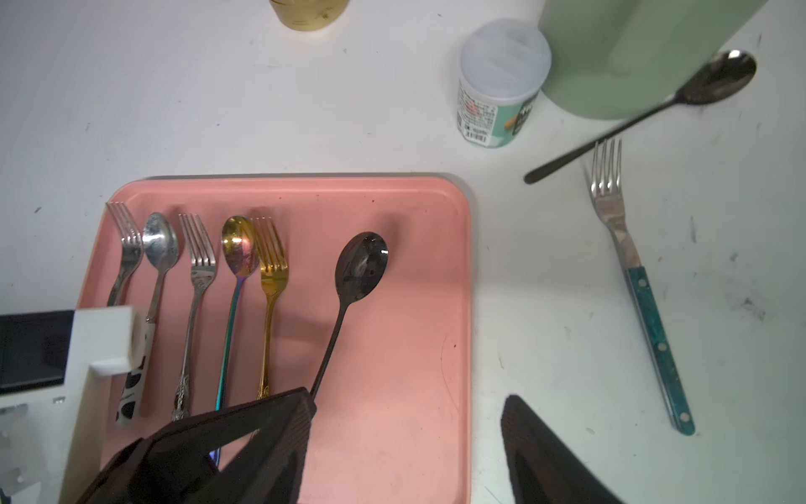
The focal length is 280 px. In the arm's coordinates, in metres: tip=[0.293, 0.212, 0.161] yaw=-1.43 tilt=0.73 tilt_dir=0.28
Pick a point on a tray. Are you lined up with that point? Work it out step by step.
Tray: pixel (393, 393)
Spot straight below the gripper: (427, 361)
Offset right in the image ≈ -0.029 m
Offset up in the image ≈ -0.024 m
Image right, in the arm's axes = (cos(yaw), sin(yaw)) = (cos(-1.43), sin(-1.43)) = (0.140, -0.990)
Image up, in the arm's axes = (-sin(yaw), cos(yaw)) = (0.990, 0.140)
Move = offset right * image right + offset up * image up = -0.029 * (0.140, -0.990) + (-0.024) * (0.990, 0.140) = (-0.028, 0.025) m
New position = tip + move = (0.293, 0.212) + (-0.028, 0.025) = (0.265, 0.237) m
Distance to move = sqrt((-0.028)^2 + 0.025^2) = 0.038 m
Lined up (within 0.02 m)? 0.038 >= 0.02, so no
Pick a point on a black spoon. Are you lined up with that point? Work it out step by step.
Black spoon: pixel (362, 265)
Spot straight below the gripper: (427, 361)
Offset right in the image ≈ -0.050 m
Offset up in the image ≈ 0.070 m
Image right, in the arm's axes = (cos(yaw), sin(yaw)) = (cos(-1.43), sin(-1.43)) = (0.140, -0.990)
Image up, in the arm's axes = (-sin(yaw), cos(yaw)) = (0.990, 0.140)
Move = offset right * image right + offset up * image up = -0.050 * (0.140, -0.990) + 0.070 * (0.990, 0.140) = (0.062, 0.059) m
New position = tip + move = (0.293, 0.212) + (0.062, 0.059) = (0.355, 0.271) m
Distance to move = sqrt(0.062^2 + 0.059^2) = 0.086 m
Lined up (within 0.02 m)? 0.086 >= 0.02, so no
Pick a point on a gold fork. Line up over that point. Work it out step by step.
Gold fork: pixel (273, 265)
Spot straight below the gripper: (427, 361)
Offset right in the image ≈ -0.144 m
Offset up in the image ≈ 0.077 m
Image right, in the arm's axes = (cos(yaw), sin(yaw)) = (cos(-1.43), sin(-1.43)) = (0.140, -0.990)
Image up, in the arm's axes = (-sin(yaw), cos(yaw)) = (0.990, 0.140)
Move = offset right * image right + offset up * image up = -0.144 * (0.140, -0.990) + 0.077 * (0.990, 0.140) = (0.056, 0.153) m
New position = tip + move = (0.293, 0.212) + (0.056, 0.153) = (0.349, 0.365) m
Distance to move = sqrt(0.056^2 + 0.153^2) = 0.163 m
Lined up already (within 0.02 m)? 0.163 >= 0.02, so no
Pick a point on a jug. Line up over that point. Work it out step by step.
Jug: pixel (632, 53)
Spot straight below the gripper: (427, 361)
Offset right in the image ≈ 0.141 m
Offset up in the image ≈ 0.191 m
Image right, in the arm's axes = (cos(yaw), sin(yaw)) = (cos(-1.43), sin(-1.43)) = (0.140, -0.990)
Image up, in the arm's axes = (-sin(yaw), cos(yaw)) = (0.990, 0.140)
Move = offset right * image right + offset up * image up = 0.141 * (0.140, -0.990) + 0.191 * (0.990, 0.140) = (0.209, -0.113) m
New position = tip + move = (0.293, 0.212) + (0.209, -0.113) = (0.502, 0.099) m
Distance to move = sqrt(0.209^2 + (-0.113)^2) = 0.238 m
Lined up already (within 0.02 m)? 0.238 >= 0.02, so no
